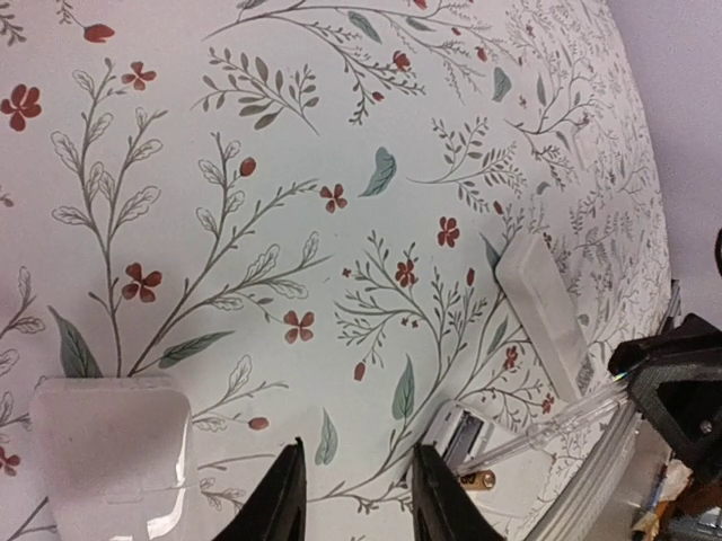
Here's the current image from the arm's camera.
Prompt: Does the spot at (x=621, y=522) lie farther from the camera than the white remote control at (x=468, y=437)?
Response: yep

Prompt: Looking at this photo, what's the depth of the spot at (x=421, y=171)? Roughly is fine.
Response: 19 cm

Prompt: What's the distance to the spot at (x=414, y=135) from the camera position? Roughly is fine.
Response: 18 cm

